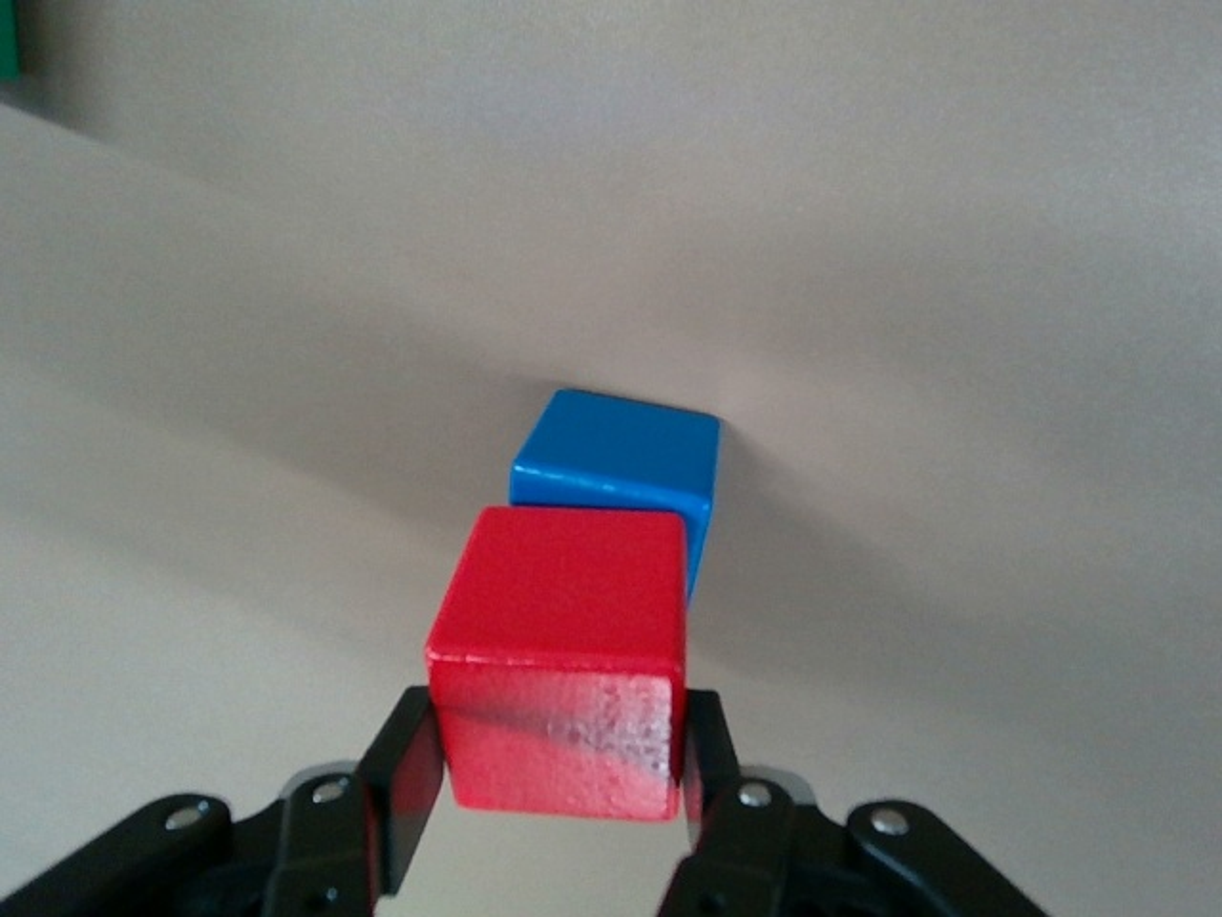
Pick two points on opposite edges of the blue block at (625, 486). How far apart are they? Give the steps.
Physical size ~ 4.8 cm
Opposite edges: (515, 460), (712, 507)
Size in pixels = sqrt((712 - 515)**2 + (507 - 460)**2) = 203 px
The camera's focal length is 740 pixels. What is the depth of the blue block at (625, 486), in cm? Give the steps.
Depth = focal length * physical size / size in pixels = 740 * 4.8 / 203 = 17.5 cm
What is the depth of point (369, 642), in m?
0.282
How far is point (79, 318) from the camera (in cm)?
24.3
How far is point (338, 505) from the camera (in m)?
0.255
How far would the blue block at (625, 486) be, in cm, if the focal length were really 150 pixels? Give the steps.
Depth = focal length * physical size / size in pixels = 150 * 4.8 / 203 = 3.5 cm
